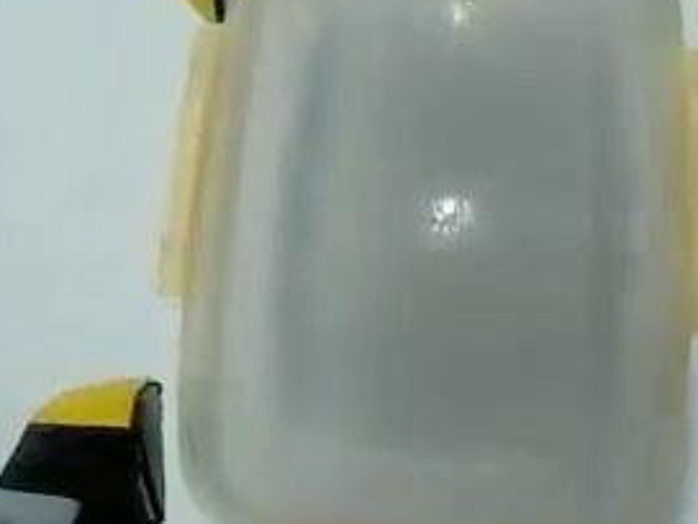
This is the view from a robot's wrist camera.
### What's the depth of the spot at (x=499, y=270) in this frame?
6.8 inches

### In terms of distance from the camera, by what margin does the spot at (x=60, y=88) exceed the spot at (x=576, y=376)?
1.5 inches

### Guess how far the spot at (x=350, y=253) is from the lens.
7.2 inches

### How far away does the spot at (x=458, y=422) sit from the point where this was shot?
7.1 inches

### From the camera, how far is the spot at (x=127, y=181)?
8.0 inches

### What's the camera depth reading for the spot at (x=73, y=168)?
8.3 inches

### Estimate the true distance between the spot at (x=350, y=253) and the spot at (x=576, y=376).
3.5 inches

